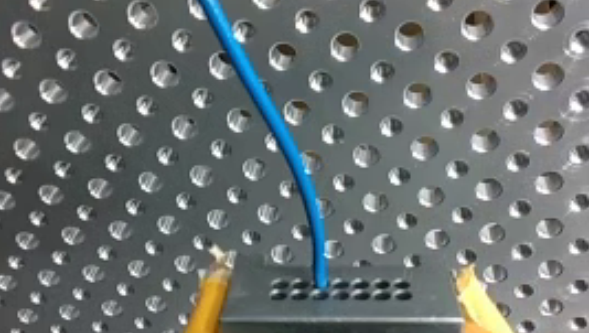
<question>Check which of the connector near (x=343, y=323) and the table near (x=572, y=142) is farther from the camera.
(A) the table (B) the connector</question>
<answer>(A) the table</answer>
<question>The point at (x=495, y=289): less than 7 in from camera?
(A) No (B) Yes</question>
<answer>(A) No</answer>
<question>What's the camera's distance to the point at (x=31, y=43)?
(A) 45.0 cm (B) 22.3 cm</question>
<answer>(B) 22.3 cm</answer>
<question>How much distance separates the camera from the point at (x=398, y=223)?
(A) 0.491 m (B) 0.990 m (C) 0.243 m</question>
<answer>(C) 0.243 m</answer>
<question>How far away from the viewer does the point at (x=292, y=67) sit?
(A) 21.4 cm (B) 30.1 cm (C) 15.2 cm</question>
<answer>(A) 21.4 cm</answer>
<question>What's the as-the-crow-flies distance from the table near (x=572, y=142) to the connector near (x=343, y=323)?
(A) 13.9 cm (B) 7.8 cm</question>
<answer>(A) 13.9 cm</answer>
